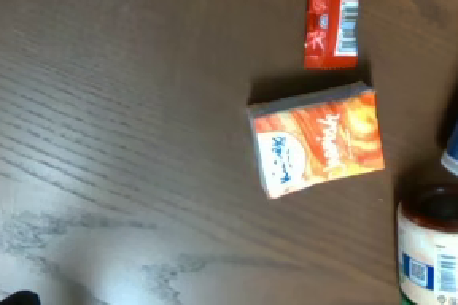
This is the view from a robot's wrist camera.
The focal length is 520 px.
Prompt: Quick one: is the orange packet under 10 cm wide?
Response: yes

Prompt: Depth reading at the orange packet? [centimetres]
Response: The orange packet is at a depth of 29.3 cm.

